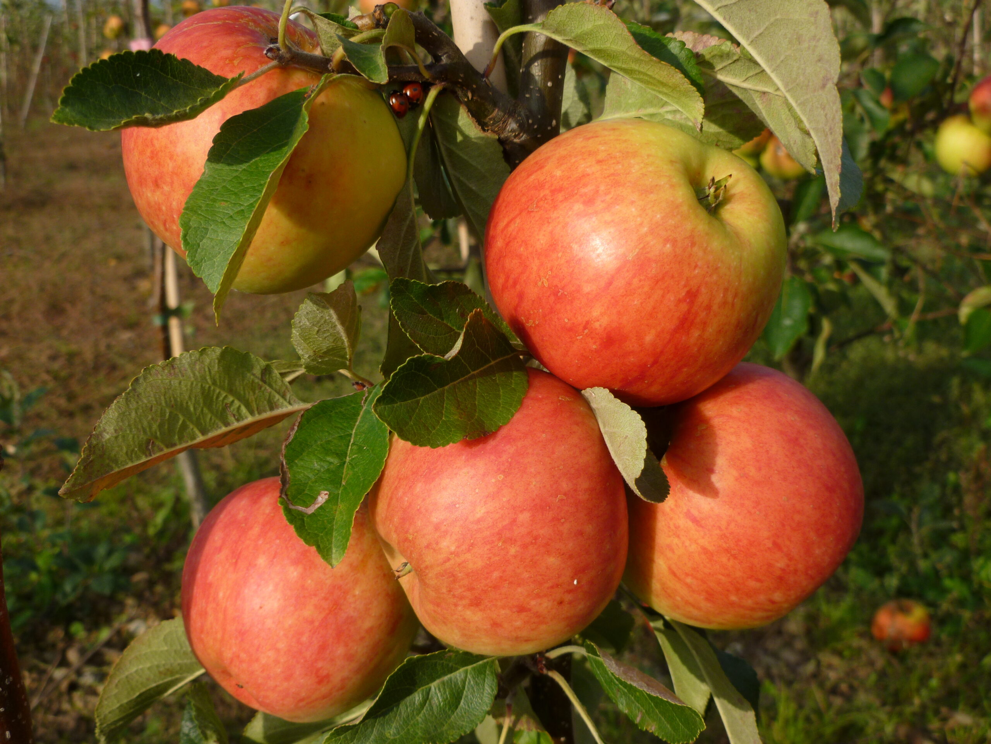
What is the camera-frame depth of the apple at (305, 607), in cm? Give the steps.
Edges: (277, 476), (277, 716)
Real size parallel to the image plane ≈ 7.5 cm
Apparent size = 716 - 476 = 240 px
Focal length ≈ 1120 px
Distance from the camera = focal length × real size / apparent size = 1120 × 7.5 / 240 = 35.0 cm
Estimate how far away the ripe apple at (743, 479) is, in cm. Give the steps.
Edges: (743, 363), (743, 628)
Real size parallel to the image plane ≈ 8.0 cm
Apparent size = 628 - 363 = 265 px
Distance from the camera = focal length × real size / apparent size = 1120 × 8.0 / 265 = 33.8 cm
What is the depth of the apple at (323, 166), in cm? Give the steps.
Edges: (155, 44), (386, 220)
Real size parallel to the image plane ≈ 8.2 cm
Apparent size = √((386 - 155)² + (220 - 44)²) = 290 px
Distance from the camera = focal length × real size / apparent size = 1120 × 8.2 / 290 = 31.7 cm
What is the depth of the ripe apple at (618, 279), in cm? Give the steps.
Edges: (485, 256), (786, 256)
Real size parallel to the image plane ≈ 8.1 cm
Apparent size = 786 - 485 = 301 px
Distance from the camera = focal length × real size / apparent size = 1120 × 8.1 / 301 = 30.1 cm
